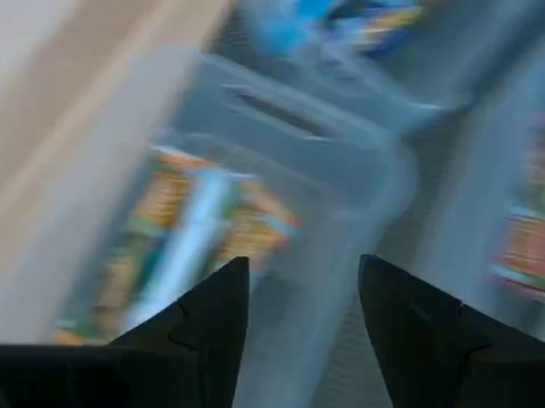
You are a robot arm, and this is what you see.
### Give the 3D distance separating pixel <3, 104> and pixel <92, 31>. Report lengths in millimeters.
80 mm.

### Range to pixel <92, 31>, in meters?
0.261 m.

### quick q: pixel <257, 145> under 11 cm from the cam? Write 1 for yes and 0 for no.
0

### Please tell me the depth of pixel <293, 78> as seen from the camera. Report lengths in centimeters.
26.6 cm.

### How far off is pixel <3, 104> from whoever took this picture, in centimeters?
24.4 cm.

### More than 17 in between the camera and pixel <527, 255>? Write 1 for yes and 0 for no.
0

